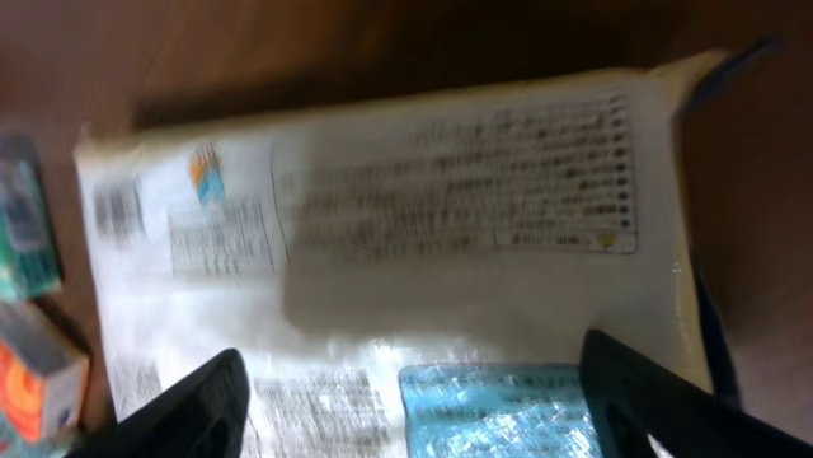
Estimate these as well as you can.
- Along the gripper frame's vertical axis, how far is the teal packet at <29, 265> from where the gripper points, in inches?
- Down by 1.5 in.
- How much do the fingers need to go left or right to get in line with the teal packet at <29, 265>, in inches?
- Left by 7.9 in.
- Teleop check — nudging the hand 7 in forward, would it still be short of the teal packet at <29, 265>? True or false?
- False.
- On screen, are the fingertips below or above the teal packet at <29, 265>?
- Below.
